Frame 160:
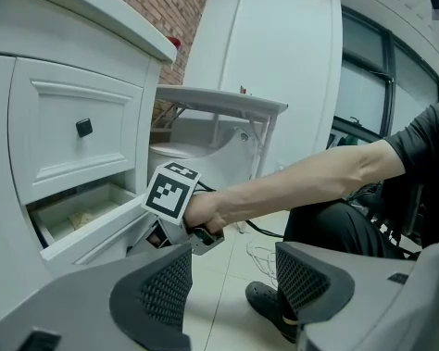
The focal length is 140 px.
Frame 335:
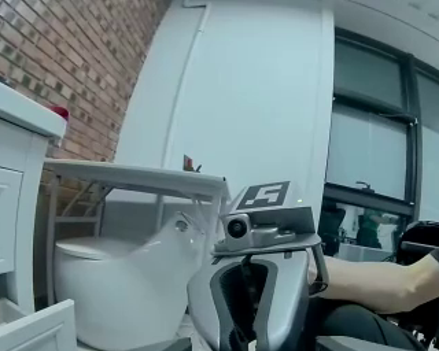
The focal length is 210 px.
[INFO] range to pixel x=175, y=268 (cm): 69.5
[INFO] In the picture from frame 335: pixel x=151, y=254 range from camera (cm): 68.7
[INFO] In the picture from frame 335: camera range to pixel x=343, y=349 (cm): 6.0
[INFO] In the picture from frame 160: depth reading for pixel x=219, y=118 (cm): 109.6
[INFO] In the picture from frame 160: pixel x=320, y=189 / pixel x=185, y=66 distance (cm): 141.3
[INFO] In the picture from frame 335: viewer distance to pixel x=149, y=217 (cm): 121.0
